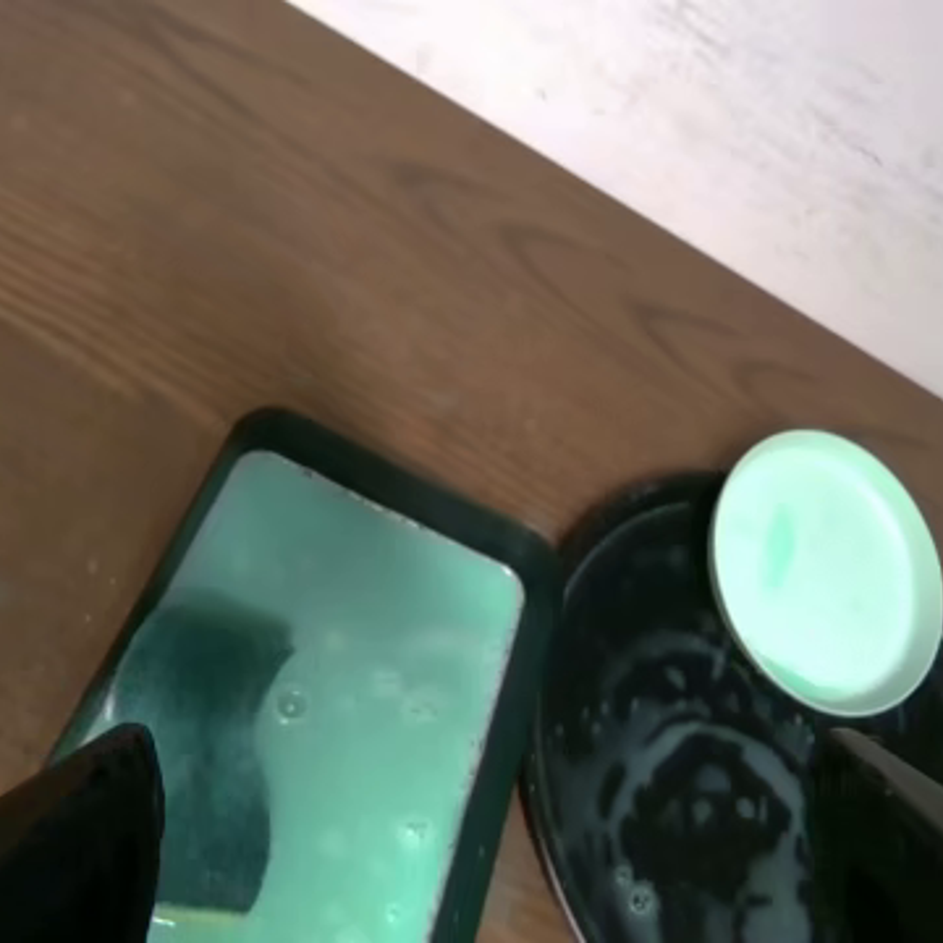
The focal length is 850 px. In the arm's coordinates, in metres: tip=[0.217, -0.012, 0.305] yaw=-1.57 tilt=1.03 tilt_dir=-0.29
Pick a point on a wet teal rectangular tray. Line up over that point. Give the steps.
Wet teal rectangular tray: pixel (326, 666)
Where the gripper would land: (146, 893)
Gap right in the picture ≈ 0.063 m
Gap up in the picture ≈ 0.100 m
Picture right, in the arm's axes = (cos(yaw), sin(yaw)) = (cos(-1.57), sin(-1.57)) = (0.001, -1.000)
Picture up, in the arm's axes = (-sin(yaw), cos(yaw)) = (1.000, 0.001)
Move = gap right × picture right + gap up × picture up = 0.063 × (0.001, -1.000) + 0.100 × (1.000, 0.001) = (0.100, -0.063) m
Goal = tip + move = (0.217, -0.012) + (0.100, -0.063) = (0.317, -0.075) m
Length of the move = √(0.100² + (-0.063)²) = 0.118 m
Lined up already (within 0.02 m)? 0.118 ≥ 0.02, so no
